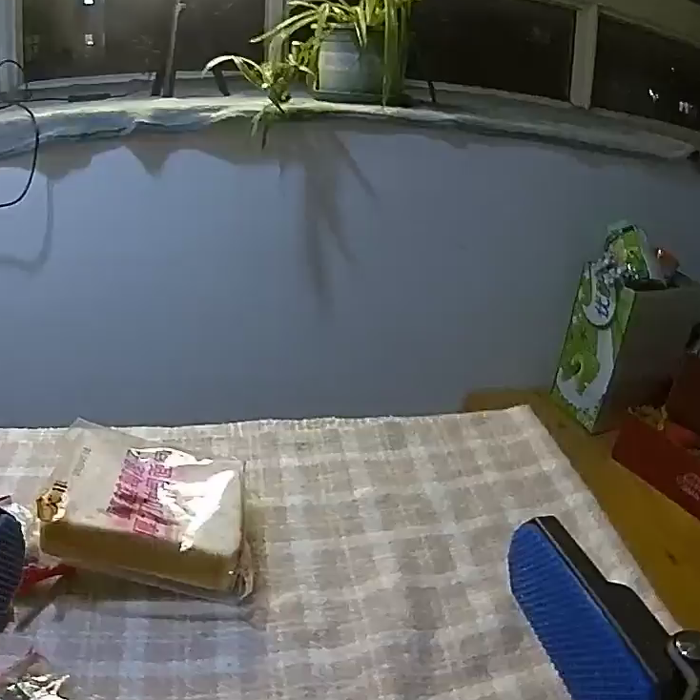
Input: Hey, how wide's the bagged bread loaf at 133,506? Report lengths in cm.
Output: Close to 10.4 centimeters.
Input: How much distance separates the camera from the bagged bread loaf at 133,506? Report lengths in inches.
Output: Approximately 11.6 inches.
